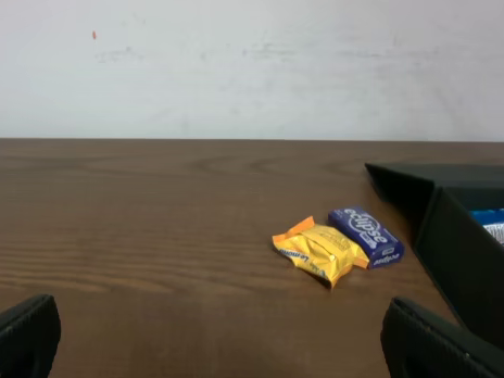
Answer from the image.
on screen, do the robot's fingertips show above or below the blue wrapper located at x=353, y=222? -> In the picture, the robot's fingertips are below the blue wrapper located at x=353, y=222.
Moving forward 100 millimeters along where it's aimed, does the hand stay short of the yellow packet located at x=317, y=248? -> yes
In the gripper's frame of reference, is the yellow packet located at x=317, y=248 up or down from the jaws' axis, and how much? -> Shift 12.3 centimeters down.
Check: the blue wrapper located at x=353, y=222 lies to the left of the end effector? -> no
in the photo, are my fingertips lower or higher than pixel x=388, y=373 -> In the photo, the fingertips appear higher than pixel x=388, y=373.
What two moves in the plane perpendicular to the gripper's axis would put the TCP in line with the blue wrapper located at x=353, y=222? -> The gripper should go 14.2 centimeters right and 12.0 centimeters down.
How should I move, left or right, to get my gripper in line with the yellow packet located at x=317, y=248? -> Going by the photo, right.
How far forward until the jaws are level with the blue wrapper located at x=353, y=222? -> Something like 24.5 centimeters.
